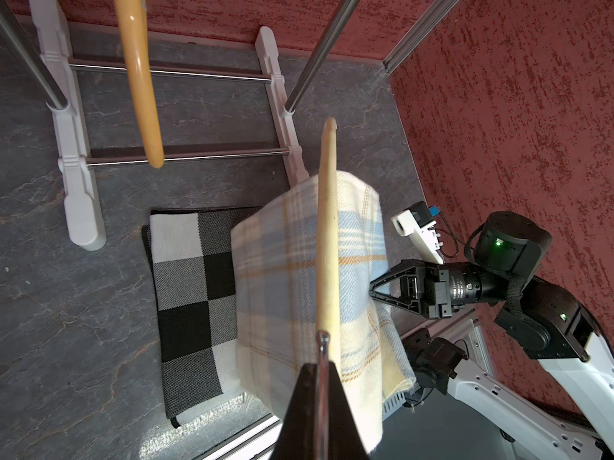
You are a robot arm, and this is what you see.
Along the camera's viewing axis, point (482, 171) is 66.0 centimetres out.
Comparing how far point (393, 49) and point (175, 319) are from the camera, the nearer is point (175, 319).
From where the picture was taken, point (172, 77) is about 51.7 centimetres away.
